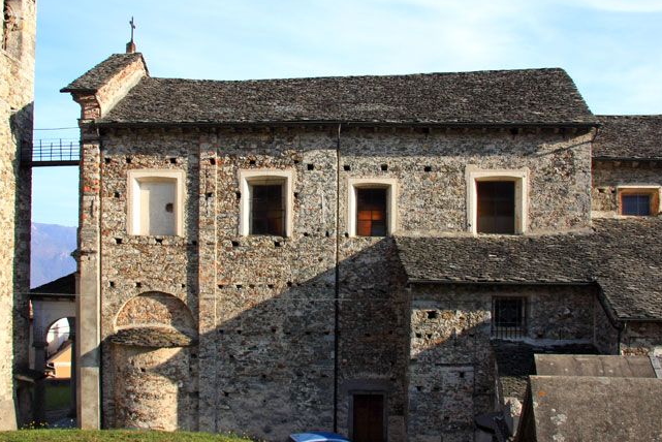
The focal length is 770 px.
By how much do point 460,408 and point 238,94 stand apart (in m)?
11.2

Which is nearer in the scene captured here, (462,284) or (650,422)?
(650,422)

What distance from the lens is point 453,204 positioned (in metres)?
21.2

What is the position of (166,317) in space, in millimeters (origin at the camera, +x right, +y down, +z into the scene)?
(-4566, 2681, 21305)

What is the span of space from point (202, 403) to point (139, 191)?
6119 mm

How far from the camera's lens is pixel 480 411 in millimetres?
18618

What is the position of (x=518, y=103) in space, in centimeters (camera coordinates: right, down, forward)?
(540, -337, 2205)

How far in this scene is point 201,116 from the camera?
21.4 metres

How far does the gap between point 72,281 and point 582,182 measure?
1546 centimetres

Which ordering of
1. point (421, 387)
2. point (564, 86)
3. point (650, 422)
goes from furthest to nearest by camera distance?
point (564, 86), point (421, 387), point (650, 422)

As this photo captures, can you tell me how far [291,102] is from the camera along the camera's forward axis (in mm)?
22354

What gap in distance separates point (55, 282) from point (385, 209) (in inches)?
410

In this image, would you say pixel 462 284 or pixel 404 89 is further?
pixel 404 89

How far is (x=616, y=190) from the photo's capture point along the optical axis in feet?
75.0

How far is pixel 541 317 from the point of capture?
19312 millimetres

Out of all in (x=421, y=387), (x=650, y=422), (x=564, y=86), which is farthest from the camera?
(x=564, y=86)

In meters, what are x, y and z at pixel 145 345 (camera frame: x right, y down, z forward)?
(-4.93, 3.30, 20.35)

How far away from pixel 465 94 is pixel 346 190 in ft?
15.8

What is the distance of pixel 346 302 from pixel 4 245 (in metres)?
9.87

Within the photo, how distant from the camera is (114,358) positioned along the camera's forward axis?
2103 centimetres

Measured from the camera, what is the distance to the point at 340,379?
68.4 feet

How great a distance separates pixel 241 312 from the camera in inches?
832

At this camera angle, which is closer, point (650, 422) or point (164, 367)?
point (650, 422)
